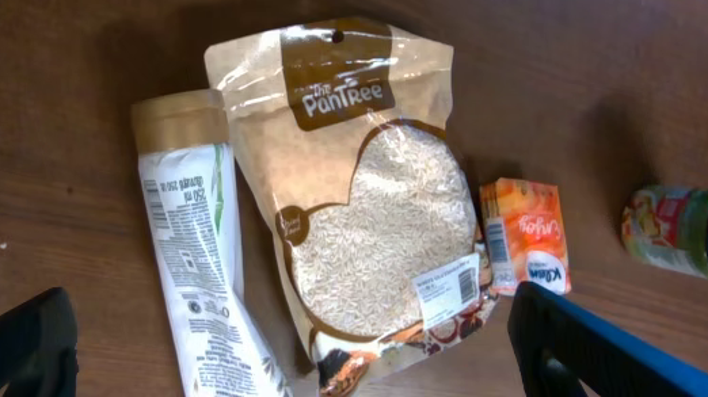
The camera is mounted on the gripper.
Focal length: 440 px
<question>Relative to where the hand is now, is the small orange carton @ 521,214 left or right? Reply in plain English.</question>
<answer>With respect to the fingers, the small orange carton @ 521,214 is located on the right.</answer>
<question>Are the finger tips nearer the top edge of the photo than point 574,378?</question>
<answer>Yes.</answer>
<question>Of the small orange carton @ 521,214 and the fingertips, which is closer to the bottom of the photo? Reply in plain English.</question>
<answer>The fingertips are nearer the bottom of the photo than the small orange carton @ 521,214.</answer>
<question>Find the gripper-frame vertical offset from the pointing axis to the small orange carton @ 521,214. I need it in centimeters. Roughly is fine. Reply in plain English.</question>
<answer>For the arm to point straight at the small orange carton @ 521,214, its up/down shift in the gripper frame is 9 cm down.</answer>
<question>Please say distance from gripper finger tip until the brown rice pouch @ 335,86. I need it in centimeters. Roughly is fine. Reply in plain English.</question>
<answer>The separation between the fingertips and the brown rice pouch @ 335,86 measures 19 cm.</answer>
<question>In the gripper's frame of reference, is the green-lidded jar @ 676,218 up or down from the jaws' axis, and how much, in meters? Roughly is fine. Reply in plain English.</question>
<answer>The up/down move of the end effector in its own frame that lines it up with the green-lidded jar @ 676,218 is 0.11 m down.</answer>
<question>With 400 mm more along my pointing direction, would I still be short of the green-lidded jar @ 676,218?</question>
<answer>No.</answer>
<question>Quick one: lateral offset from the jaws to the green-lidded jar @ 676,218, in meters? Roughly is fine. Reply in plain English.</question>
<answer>The lateral shift required before the jaws line up with the green-lidded jar @ 676,218 is 0.28 m right.</answer>
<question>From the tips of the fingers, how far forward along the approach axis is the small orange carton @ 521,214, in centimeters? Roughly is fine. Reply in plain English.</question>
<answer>The axial distance from the jaws to the small orange carton @ 521,214 is 18 cm.</answer>
